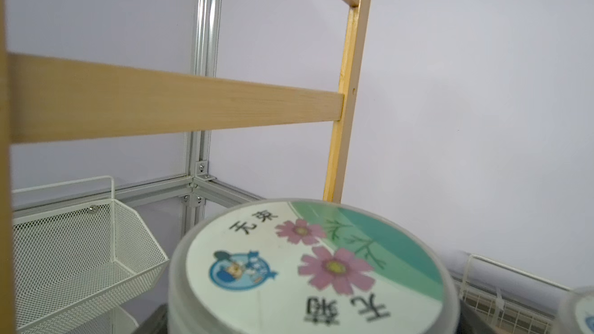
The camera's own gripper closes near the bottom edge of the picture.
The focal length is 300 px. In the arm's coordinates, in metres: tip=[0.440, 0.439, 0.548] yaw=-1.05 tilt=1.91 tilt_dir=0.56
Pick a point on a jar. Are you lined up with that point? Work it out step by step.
Jar: at (310, 270)
Spot straight below the gripper: (309, 317)
Error right in the picture ≈ -0.002 m
Error up in the picture ≈ -0.011 m (measured parallel to the ground, though from here the point appears above the landing spot)
Picture right, in the arm's axes = (cos(yaw), sin(yaw)) = (cos(-1.05), sin(-1.05)) = (0.498, -0.867)
Picture up, in the arm's axes = (-sin(yaw), cos(yaw)) = (0.867, 0.498)
Move = error right × picture right + error up × picture up = -0.002 × (0.498, -0.867) + (-0.011) × (0.867, 0.498) = (-0.011, -0.004) m
New position = tip + move = (0.440, 0.439) + (-0.011, -0.004) = (0.429, 0.435) m
Distance to move = √((-0.011)² + (-0.004)²) = 0.012 m
Lined up (within 0.02 m)? 0.012 < 0.02, so yes
